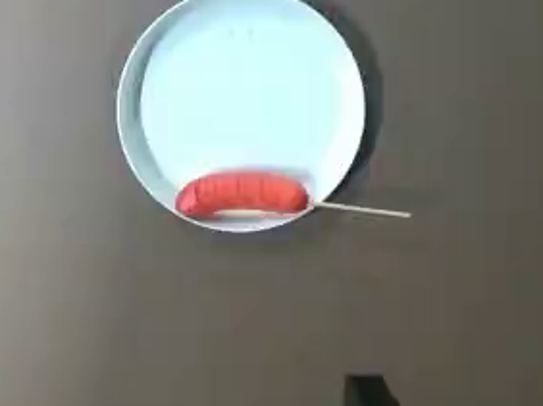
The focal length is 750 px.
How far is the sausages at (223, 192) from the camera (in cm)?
55.2
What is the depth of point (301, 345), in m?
0.595
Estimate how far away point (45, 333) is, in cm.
60.6
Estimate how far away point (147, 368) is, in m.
0.605
